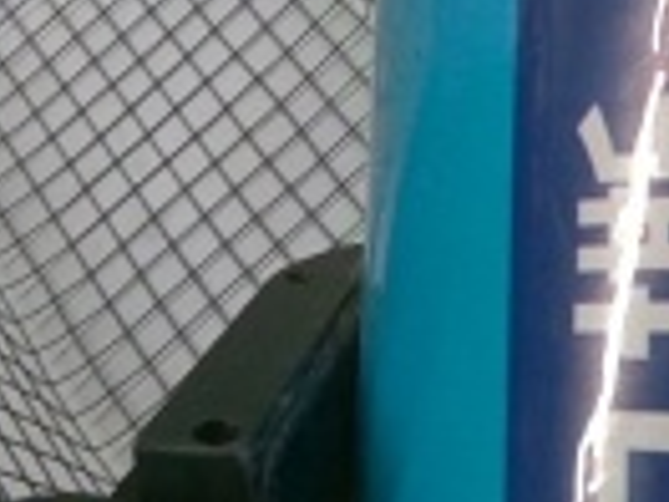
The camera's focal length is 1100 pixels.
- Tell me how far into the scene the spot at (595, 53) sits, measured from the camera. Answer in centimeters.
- 6.8 cm
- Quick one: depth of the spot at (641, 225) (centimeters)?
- 6.5 cm
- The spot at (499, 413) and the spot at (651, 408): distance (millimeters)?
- 10 mm
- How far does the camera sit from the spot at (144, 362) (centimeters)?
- 35.4 cm
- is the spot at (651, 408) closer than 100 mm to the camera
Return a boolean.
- True
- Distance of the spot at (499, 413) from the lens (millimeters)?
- 68 mm
